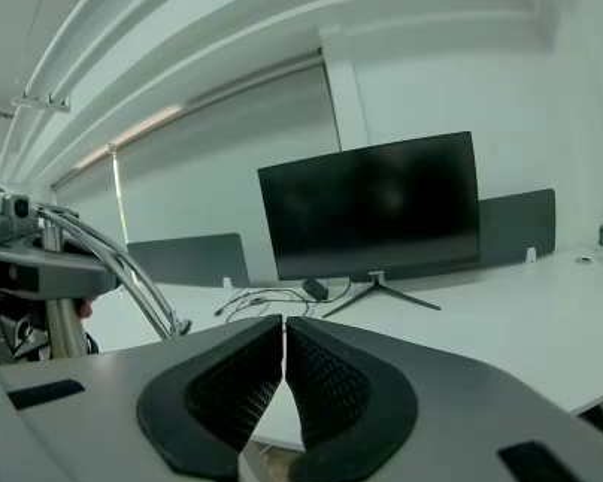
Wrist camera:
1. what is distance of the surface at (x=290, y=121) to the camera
Approx. 95.1cm
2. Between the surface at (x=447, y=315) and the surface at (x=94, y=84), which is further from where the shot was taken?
The surface at (x=94, y=84)
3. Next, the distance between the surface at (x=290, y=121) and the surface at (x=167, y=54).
Approx. 77.2cm
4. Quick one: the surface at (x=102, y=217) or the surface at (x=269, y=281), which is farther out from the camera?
The surface at (x=102, y=217)
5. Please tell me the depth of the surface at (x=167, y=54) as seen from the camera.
Approx. 80.7cm
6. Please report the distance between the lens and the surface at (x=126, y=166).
Approx. 132.0cm
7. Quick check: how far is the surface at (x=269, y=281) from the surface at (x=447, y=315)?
Approx. 75.2cm
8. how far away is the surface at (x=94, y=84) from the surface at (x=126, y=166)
Approx. 62.2cm
